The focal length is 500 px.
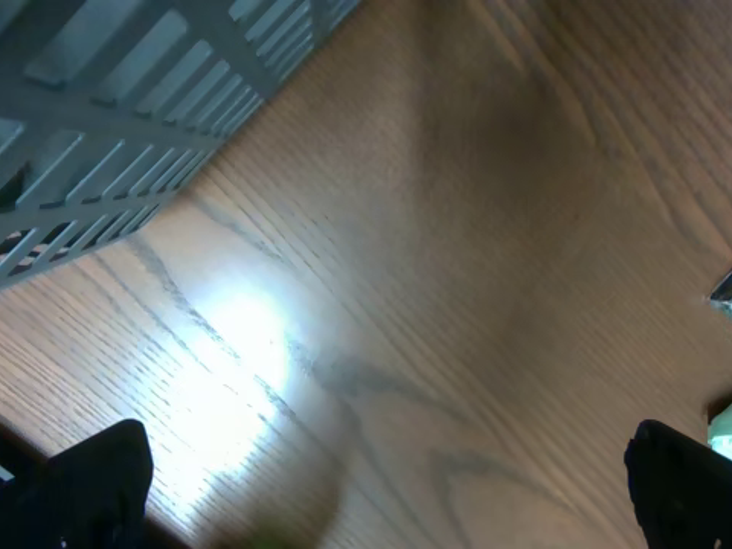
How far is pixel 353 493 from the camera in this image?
328 mm

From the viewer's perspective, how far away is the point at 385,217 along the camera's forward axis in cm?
30.2

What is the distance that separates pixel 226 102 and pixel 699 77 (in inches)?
10.97

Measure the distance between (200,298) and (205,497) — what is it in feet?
0.439

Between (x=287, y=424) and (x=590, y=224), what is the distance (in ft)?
0.756

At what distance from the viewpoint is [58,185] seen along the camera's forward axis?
0.483 ft

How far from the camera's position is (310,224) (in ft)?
0.991

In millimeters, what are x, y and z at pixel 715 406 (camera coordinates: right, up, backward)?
(236, -89, -322)

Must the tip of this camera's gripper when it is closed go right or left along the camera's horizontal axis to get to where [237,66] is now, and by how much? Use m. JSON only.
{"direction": "left", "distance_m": 0.049}

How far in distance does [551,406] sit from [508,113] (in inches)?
7.45

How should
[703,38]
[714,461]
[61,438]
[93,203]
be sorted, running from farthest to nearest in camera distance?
1. [61,438]
2. [703,38]
3. [93,203]
4. [714,461]

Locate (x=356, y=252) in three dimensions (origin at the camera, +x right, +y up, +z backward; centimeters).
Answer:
(-0.6, 1.4, -30.5)

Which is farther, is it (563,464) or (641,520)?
(563,464)

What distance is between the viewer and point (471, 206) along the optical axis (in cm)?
30.1

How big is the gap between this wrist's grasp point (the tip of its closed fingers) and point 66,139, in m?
0.111

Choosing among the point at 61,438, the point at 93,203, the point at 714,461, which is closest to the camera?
the point at 714,461

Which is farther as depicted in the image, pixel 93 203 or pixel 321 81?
pixel 321 81

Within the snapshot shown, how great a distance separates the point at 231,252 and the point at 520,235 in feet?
0.585

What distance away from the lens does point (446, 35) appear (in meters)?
0.287

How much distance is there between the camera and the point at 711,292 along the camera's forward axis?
31.1 centimetres

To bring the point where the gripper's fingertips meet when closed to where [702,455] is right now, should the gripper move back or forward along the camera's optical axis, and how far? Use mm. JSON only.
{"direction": "back", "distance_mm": 21}

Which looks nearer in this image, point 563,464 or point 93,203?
point 93,203

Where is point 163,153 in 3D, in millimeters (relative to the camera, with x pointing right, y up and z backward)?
(-82, 49, -204)

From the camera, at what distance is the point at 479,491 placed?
0.329 meters

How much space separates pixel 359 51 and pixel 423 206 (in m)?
0.098

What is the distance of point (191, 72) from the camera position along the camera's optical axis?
0.151 metres

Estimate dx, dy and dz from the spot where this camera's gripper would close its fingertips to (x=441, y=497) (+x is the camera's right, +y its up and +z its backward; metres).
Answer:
(0.048, -0.116, -0.234)
